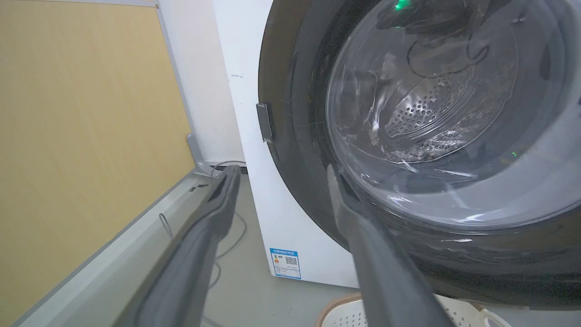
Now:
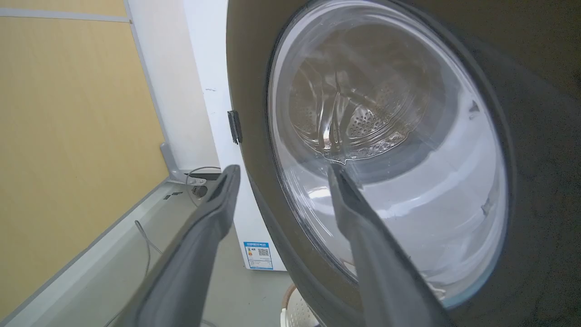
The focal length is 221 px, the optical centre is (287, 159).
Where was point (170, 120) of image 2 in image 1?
[197, 111]
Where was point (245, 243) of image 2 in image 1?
[271, 250]
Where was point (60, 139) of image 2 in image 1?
[85, 129]
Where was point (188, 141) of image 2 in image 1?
[214, 133]
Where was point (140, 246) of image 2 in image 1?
[164, 239]
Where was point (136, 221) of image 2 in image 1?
[160, 214]
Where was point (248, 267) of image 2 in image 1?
[274, 274]
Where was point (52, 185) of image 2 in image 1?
[77, 176]
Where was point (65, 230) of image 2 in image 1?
[90, 221]
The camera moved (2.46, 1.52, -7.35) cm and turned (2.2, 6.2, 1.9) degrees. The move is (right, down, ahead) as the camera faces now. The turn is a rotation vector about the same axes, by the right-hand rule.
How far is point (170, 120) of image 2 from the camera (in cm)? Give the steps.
Match in image 1: (197, 111)
Lens distortion: small
Corrected for the turn = (197, 111) rotated by (-2.2, -6.2, -1.9) degrees = (167, 121)
Disparity in x = 167 - 170 = -3 px, too small to triangulate
Estimated depth ≈ 103.5 cm
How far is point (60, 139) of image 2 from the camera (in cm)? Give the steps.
Match in image 1: (85, 129)
Lens distortion: too large to triangulate
Estimated depth ≈ 62.5 cm
